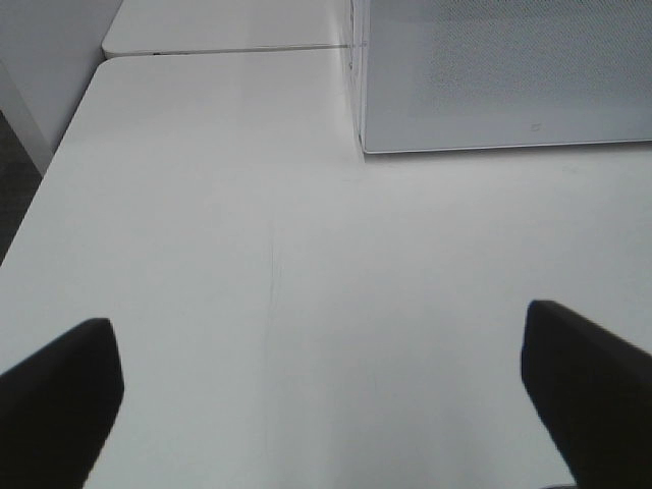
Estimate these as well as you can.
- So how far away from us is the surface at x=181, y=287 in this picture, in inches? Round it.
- 18 inches, roughly.
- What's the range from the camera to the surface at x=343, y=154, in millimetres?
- Somewhere near 558 millimetres.
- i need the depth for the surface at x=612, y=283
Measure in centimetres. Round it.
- Its depth is about 43 centimetres.
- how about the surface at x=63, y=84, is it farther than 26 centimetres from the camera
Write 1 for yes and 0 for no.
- 1
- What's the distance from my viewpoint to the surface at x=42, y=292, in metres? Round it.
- 0.45 metres, roughly.
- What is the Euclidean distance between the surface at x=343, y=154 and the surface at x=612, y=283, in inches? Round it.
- Best guess: 11 inches.
